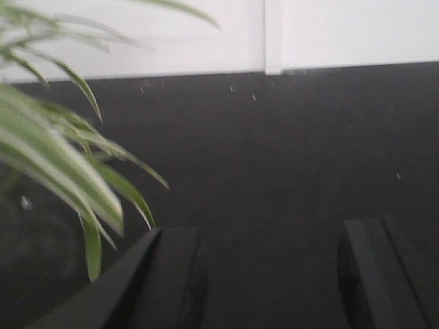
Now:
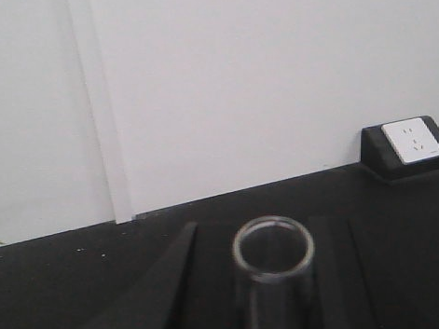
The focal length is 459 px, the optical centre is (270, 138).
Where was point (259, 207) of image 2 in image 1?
[412, 82]
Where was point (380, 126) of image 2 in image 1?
out of view
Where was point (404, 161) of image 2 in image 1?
out of view
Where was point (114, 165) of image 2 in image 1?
[274, 12]
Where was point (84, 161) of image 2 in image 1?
[247, 3]
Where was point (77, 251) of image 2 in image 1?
[231, 90]
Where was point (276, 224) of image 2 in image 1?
moved
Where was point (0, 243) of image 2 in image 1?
[163, 71]
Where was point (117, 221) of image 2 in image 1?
[267, 71]
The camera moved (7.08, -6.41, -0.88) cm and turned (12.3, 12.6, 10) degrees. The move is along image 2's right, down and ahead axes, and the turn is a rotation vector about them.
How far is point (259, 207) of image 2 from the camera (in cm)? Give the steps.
Match in image 1: (412, 82)
Lens distortion: small
Corrected for the turn = (412, 82) rotated by (-12.3, -12.6, -10) degrees = (304, 167)
Disparity in x = 304 - 259 = 45 px
Pixels from centre = 304 - 270 = 34 px
Depth = (focal length × move right - pixels from centre × move ahead) / disparity = (459 × 7.08 - 34 × (-0.88)) / 45 = (3249.72 - (-29.92)) / 45 = 3279.64 / 45 = 72.9 cm
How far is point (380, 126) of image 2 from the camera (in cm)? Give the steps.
Match in image 1: out of view, so can't triangulate
Depth by eye ≈ 84.5 cm
